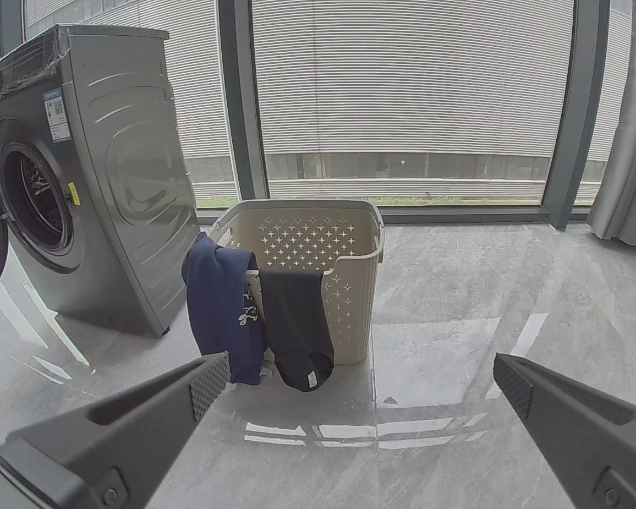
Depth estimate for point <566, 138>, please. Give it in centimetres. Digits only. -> 96.8
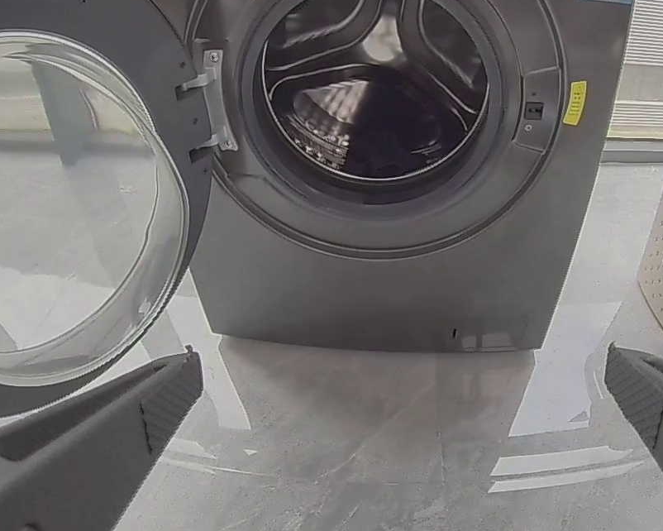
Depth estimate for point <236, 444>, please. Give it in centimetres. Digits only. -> 68.3
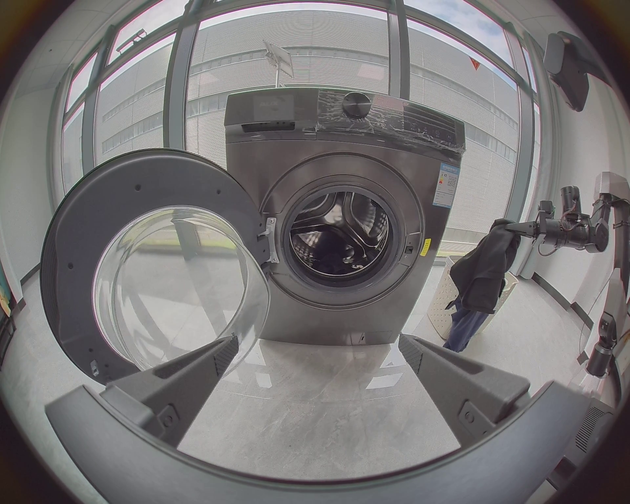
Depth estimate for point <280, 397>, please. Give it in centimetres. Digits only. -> 46.4
